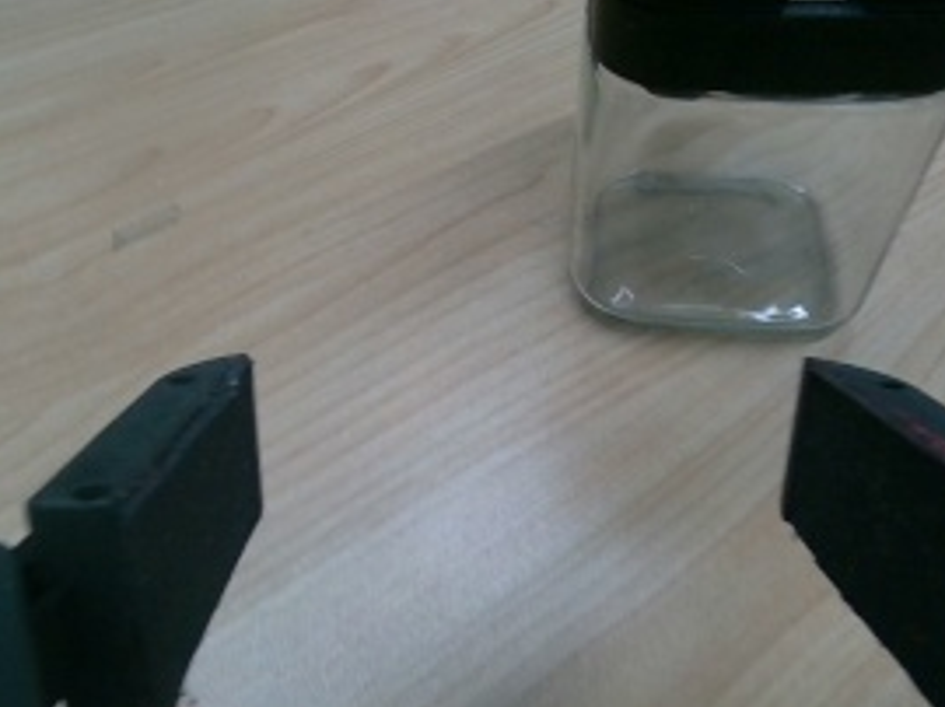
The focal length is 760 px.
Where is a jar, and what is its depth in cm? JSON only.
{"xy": [782, 54], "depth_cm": 13.5}
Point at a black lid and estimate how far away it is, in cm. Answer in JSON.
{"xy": [754, 19], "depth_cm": 13.0}
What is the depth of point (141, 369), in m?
0.19
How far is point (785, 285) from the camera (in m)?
0.18
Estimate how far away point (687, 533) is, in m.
0.15
